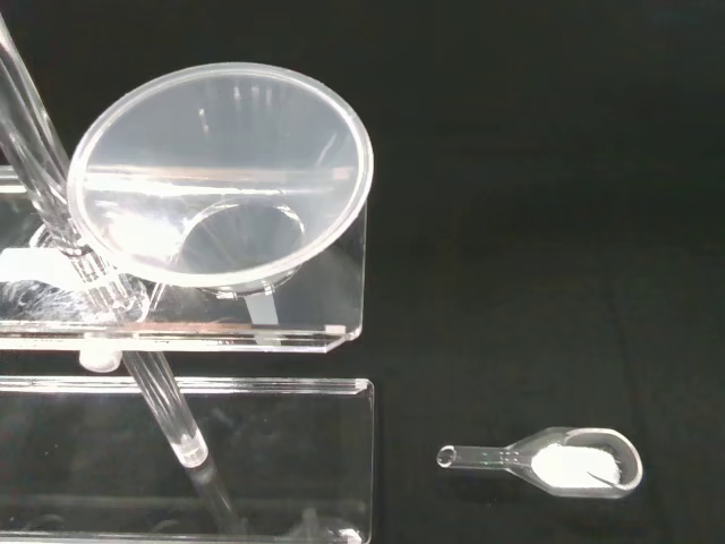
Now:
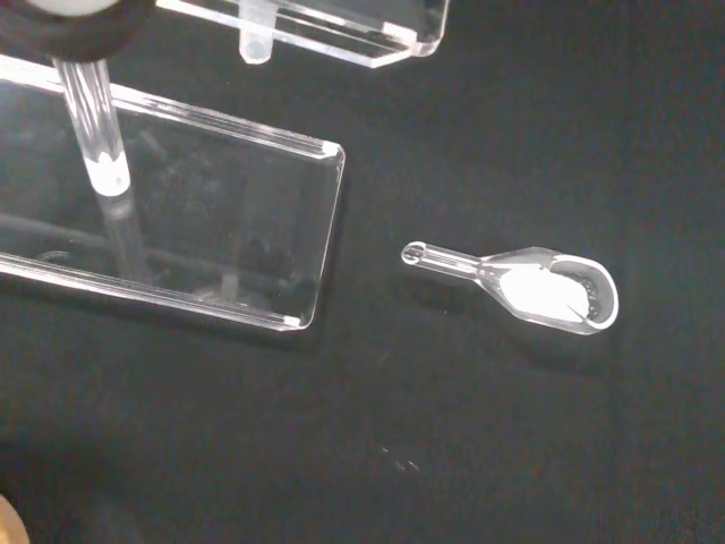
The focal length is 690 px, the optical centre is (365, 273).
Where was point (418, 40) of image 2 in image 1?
[346, 331]
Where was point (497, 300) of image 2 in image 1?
[531, 483]
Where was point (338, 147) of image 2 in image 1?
[367, 381]
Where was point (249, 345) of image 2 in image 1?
out of view
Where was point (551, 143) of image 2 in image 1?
[548, 331]
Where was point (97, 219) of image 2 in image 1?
[190, 486]
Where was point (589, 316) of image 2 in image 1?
[619, 479]
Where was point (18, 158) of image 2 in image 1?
[123, 452]
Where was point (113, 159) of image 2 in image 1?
[192, 436]
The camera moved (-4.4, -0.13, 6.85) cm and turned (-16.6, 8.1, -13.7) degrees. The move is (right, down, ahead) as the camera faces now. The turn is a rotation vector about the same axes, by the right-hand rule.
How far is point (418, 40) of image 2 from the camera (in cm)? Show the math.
Same point in image 1: (346, 331)
Lens distortion: small
Without the rotation = (346, 331) rotated by (16.6, -8.1, 13.7) degrees = (257, 111)
Parallax in x = 257 - 418 = -161 px
Pixels from centre = 257 - 365 = -108 px
Depth = (focal length * move right - pixels from centre * move ahead) / parallax = (690 * (-4.4) - (-108) * 6.85) / (-161) = (-3036 - (-739.8)) / (-161) = -2296.2 / (-161) = 14.3 cm
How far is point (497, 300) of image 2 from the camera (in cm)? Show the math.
Same point in image 1: (531, 483)
Lens distortion: small
Without the rotation = (531, 483) rotated by (16.6, -8.1, 13.7) degrees = (398, 296)
Parallax in x = 398 - 497 = -99 px
Pixels from centre = 398 - 365 = 33 px
Depth = (focal length * move right - pixels from centre * move ahead) / parallax = (690 * (-4.4) - 33 * 6.85) / (-99) = (-3036 - 226.05) / (-99) = -3262.05 / (-99) = 33.0 cm
